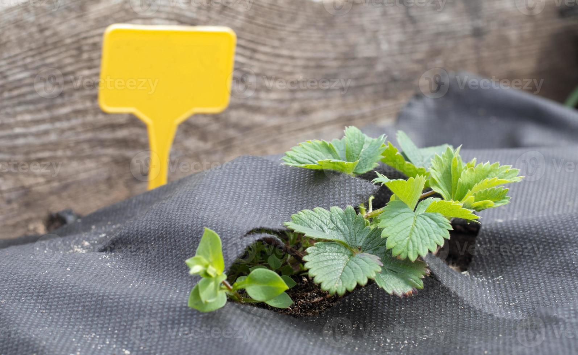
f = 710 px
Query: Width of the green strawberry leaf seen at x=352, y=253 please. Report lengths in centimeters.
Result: 6.5 cm.
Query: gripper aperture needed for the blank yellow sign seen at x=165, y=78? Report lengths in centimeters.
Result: 7.6 cm.
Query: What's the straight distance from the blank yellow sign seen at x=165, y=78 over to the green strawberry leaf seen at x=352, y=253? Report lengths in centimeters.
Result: 20.4 cm.
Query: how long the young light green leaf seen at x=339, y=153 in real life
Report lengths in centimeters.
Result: 5.1 cm.
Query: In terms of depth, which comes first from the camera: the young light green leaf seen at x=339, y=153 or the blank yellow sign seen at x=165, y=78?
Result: The young light green leaf.
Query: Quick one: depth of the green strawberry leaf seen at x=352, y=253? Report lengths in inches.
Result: 12.6 in.
